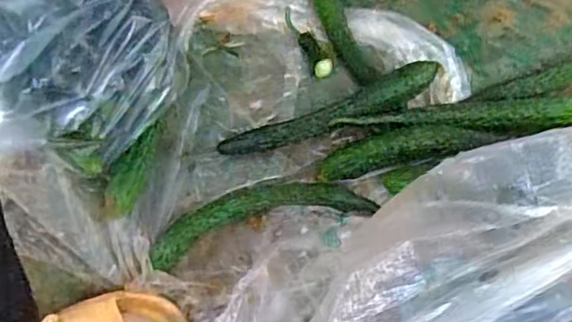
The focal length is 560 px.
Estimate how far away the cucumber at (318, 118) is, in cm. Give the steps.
Edges: (222, 155), (439, 67)
True size ≈ 26.8 cm
Size in pixels = √((439 - 222)² + (155 - 67)²) = 234 px
Depth = focal length · true size / size in pixels = 560 · 26.8 / 234 = 64.1 cm
